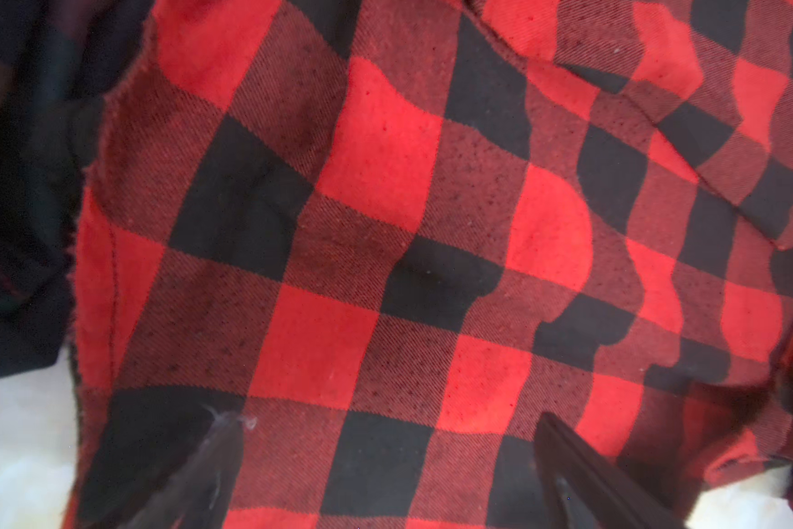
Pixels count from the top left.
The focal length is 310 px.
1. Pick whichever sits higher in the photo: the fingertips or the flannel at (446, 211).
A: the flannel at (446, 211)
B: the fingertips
A
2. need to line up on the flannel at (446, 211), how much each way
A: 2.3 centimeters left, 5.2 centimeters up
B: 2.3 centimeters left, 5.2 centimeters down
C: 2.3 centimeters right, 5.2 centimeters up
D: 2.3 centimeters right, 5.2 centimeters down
C
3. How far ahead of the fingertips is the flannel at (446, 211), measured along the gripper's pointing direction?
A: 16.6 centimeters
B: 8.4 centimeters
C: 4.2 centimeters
C
